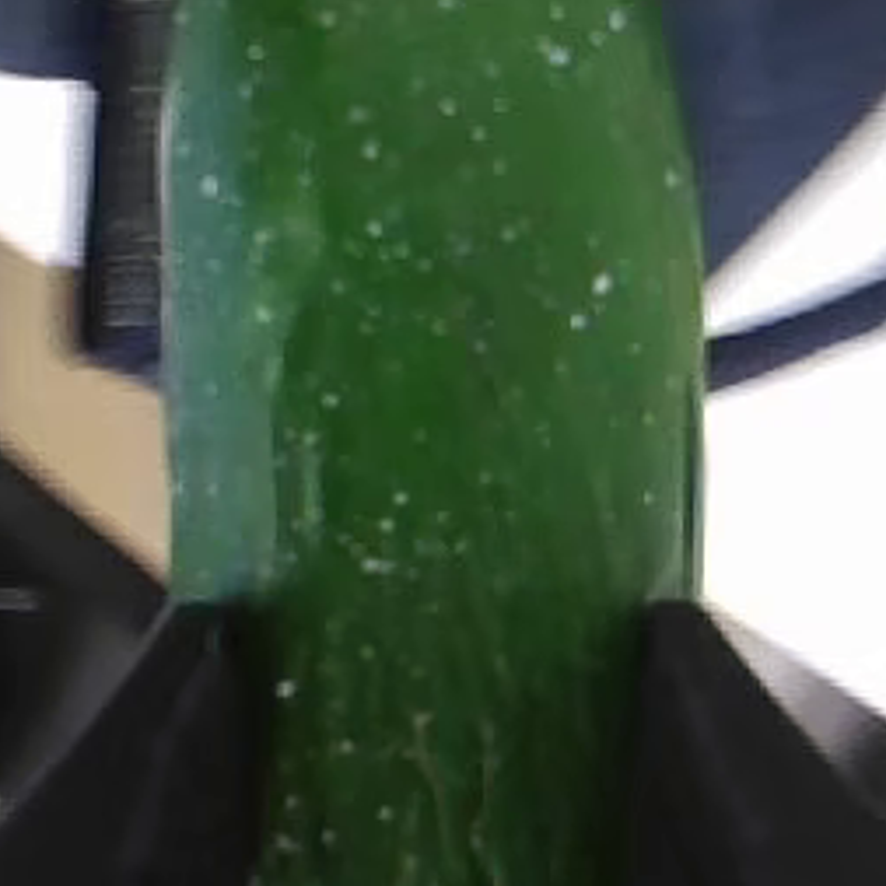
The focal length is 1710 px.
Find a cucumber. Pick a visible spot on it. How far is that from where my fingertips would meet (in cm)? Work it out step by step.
Where the fingertips would meet: at (429, 723), depth ≈ 12.1 cm
Cucumber: at (432, 278), depth ≈ 11.2 cm
Forward = object depth - fingertip depth = 11.2 - 12.1 = -0.9 cm
Right of the fingertips ≈ 0.0 cm
Down from the fingertips ≈ -3.1 cm
Distance = √(forward² + right² + down²) = √((-0.9)² + 0.0² + (-3.1)²) = 3.2 cm
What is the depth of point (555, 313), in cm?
11.4
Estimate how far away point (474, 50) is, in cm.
11.5
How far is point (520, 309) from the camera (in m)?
0.113
